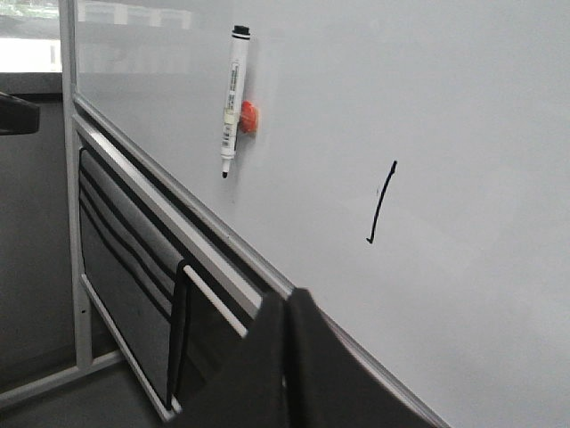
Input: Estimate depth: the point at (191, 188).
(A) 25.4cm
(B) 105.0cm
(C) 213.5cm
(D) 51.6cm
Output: D
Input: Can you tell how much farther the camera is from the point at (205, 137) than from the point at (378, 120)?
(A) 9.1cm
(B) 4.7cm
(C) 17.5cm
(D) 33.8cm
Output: C
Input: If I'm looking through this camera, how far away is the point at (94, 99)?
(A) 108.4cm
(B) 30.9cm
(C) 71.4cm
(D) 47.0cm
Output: C
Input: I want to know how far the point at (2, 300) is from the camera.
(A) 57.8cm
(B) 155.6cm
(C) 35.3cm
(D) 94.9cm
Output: D
